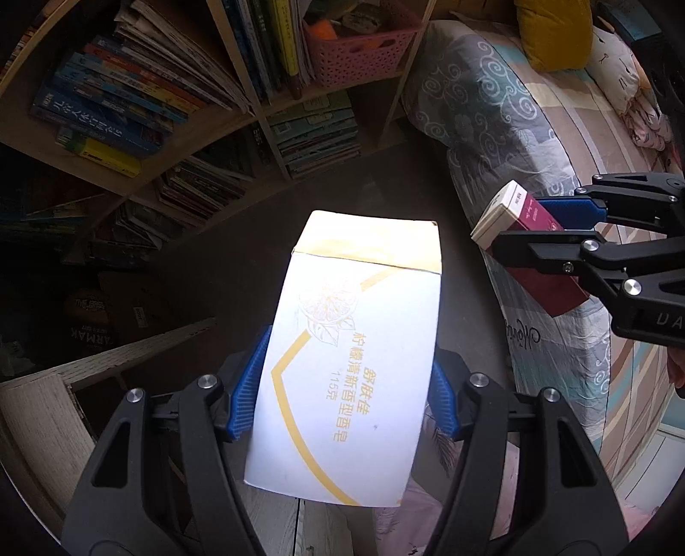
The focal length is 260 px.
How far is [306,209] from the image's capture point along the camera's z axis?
749 mm

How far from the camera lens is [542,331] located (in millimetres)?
475

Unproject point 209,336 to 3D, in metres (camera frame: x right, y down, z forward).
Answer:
(-0.402, 0.206, 0.706)

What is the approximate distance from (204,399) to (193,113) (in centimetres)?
49.6

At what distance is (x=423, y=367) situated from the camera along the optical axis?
83mm

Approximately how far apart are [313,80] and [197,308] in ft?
2.242

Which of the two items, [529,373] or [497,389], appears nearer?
[497,389]

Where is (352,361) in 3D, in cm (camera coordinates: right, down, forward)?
(0.3, 3.1, 8.5)

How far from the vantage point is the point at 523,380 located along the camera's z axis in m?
0.592

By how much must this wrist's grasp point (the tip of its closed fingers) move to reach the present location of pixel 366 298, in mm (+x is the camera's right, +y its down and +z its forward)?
(8, -24, -38)

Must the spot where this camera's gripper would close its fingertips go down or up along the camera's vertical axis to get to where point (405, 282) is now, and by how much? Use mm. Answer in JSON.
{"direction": "up", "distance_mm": 30}

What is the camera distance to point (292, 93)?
36.4 centimetres

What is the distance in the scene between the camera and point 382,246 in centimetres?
10.2

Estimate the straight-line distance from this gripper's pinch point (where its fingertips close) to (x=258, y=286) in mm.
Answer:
644

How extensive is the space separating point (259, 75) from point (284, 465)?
1.436 ft

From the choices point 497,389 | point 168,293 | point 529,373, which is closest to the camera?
point 497,389

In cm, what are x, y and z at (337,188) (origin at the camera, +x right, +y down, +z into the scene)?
(-1.9, -23.6, 75.7)

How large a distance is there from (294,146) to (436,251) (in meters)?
0.561

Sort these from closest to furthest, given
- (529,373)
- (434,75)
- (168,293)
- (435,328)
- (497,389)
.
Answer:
(497,389), (435,328), (434,75), (529,373), (168,293)

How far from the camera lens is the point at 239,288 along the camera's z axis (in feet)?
2.373

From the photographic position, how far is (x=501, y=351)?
752 millimetres

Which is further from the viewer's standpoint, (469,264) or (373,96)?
(469,264)

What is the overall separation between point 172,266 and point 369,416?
0.842 meters

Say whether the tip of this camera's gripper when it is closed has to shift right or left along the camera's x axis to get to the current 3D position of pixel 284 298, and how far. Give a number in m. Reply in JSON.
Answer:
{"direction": "left", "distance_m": 0.021}

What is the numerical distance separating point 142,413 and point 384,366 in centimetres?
8.0

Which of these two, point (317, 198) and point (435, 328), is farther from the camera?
point (317, 198)

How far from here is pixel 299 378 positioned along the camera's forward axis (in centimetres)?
8.3
